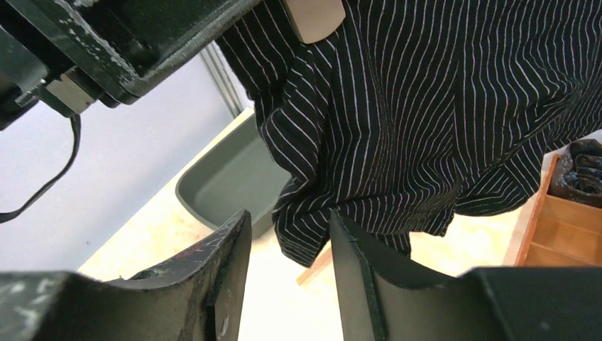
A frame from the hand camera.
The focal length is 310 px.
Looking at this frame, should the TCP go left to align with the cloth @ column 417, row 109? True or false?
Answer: false
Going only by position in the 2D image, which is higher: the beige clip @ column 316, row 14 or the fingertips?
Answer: the beige clip @ column 316, row 14
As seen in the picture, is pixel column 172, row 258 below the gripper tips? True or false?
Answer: true
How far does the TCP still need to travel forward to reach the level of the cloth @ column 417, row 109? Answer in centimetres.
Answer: 4.1 centimetres
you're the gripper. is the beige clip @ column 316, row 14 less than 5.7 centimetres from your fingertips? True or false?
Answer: false
